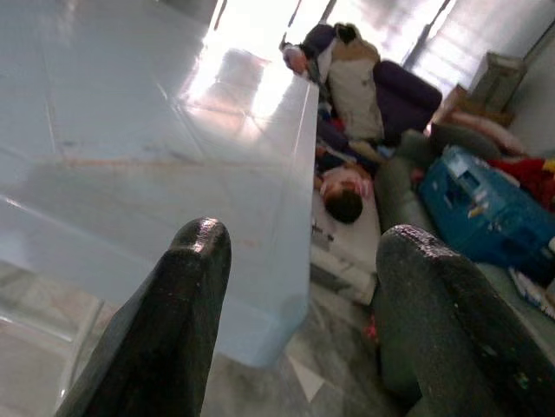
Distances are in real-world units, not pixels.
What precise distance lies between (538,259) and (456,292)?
1242mm

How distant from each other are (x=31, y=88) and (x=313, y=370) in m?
1.083

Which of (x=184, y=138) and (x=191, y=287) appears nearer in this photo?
(x=191, y=287)

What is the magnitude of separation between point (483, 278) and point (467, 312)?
0.013 m

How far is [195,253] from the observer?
79 millimetres

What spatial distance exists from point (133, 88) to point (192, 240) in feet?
1.050

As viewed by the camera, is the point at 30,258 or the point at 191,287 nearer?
the point at 191,287

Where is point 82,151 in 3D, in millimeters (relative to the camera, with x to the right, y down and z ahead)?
(-130, -37, 230)

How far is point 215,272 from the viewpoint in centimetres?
8.4

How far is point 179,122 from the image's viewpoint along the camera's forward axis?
1.115 ft

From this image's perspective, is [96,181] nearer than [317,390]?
Yes

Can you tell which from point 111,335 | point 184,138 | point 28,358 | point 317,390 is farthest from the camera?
point 317,390

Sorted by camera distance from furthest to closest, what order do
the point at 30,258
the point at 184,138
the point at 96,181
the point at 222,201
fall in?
the point at 184,138, the point at 222,201, the point at 96,181, the point at 30,258

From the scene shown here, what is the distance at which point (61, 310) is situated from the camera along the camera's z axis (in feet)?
2.908

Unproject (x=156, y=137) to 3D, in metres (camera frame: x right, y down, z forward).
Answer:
(-0.105, -0.058, 0.294)

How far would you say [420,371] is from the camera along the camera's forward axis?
0.257 feet

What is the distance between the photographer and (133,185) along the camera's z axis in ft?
0.748

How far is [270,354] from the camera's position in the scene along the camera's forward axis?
203 mm

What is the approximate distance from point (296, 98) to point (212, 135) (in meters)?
0.344

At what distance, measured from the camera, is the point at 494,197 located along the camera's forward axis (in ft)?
3.660

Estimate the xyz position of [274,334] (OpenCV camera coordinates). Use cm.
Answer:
(-0.5, 7.1, 19.8)

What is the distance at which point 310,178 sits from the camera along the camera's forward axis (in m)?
0.387

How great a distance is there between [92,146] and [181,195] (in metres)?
0.069
